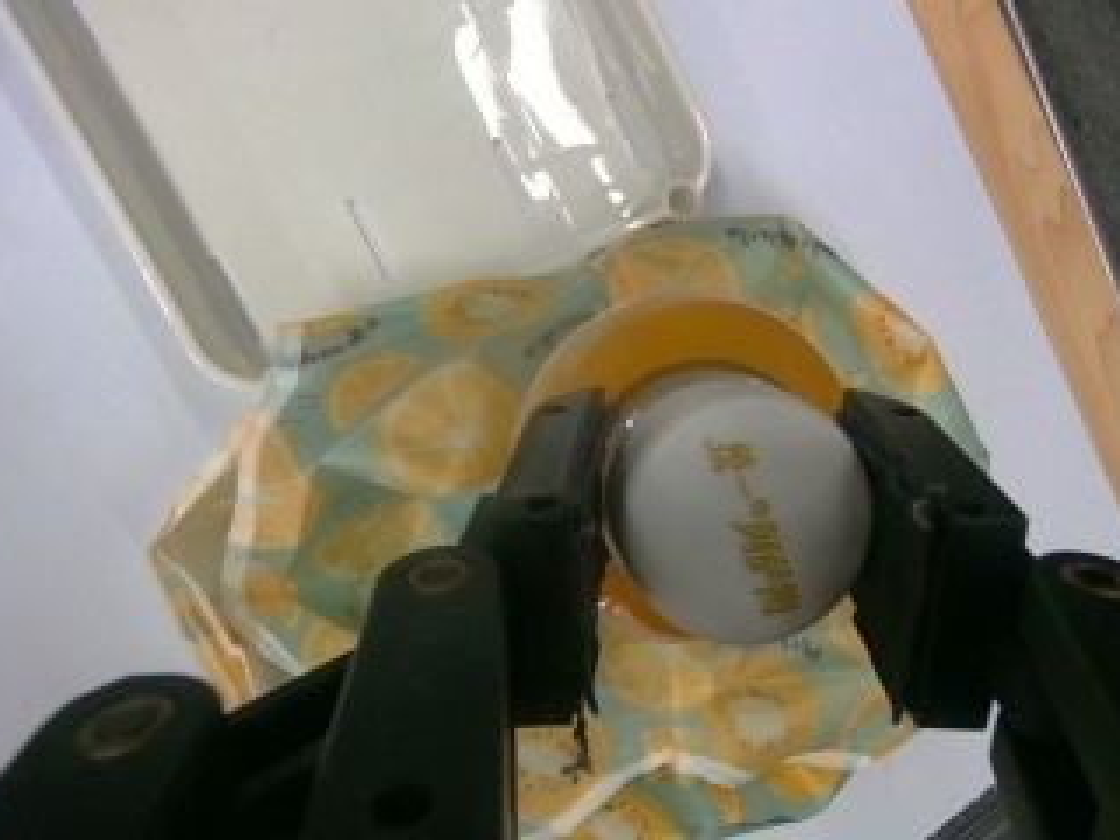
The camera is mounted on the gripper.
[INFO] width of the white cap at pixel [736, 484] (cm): 3.1
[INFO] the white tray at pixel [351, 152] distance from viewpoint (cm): 29.7
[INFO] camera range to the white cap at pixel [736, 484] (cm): 8.9
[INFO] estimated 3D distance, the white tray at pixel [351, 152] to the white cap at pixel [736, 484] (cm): 26.8
